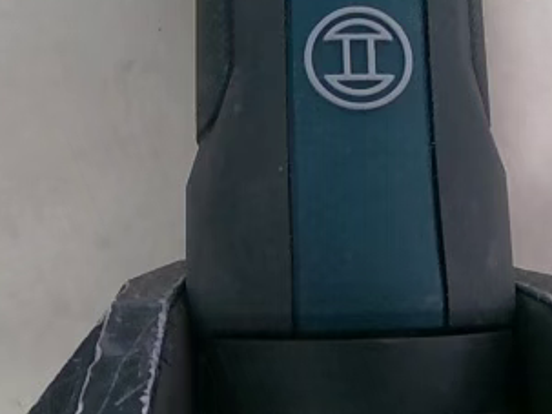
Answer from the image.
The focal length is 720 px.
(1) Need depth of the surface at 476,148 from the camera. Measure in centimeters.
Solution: 7.9 cm
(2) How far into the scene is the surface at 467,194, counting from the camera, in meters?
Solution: 0.077 m
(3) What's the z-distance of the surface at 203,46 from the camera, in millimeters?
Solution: 84 mm
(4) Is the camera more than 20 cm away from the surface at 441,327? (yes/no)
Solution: No
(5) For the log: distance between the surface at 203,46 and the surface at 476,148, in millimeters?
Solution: 33 mm
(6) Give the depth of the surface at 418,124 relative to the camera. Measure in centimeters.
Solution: 7.7 cm
